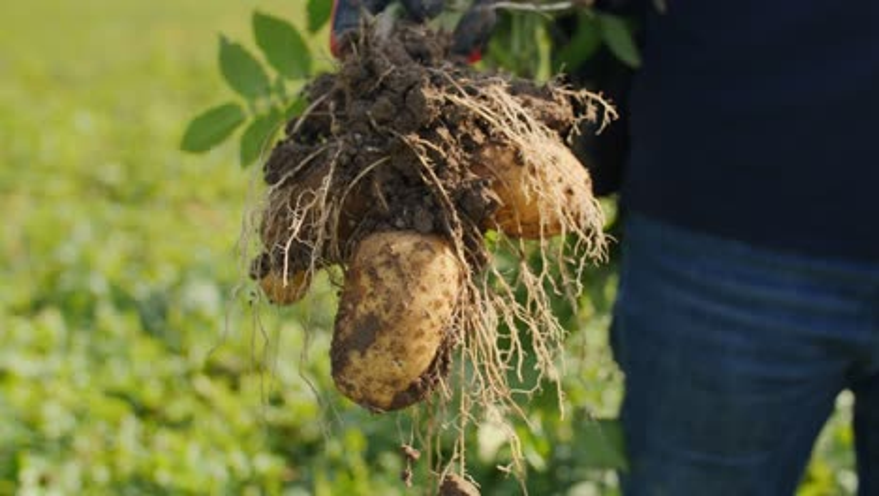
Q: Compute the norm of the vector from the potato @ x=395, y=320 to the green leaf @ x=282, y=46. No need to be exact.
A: 252 millimeters.
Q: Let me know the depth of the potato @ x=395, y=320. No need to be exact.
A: 860 millimeters.
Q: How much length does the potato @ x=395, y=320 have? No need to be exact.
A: 91 millimeters.
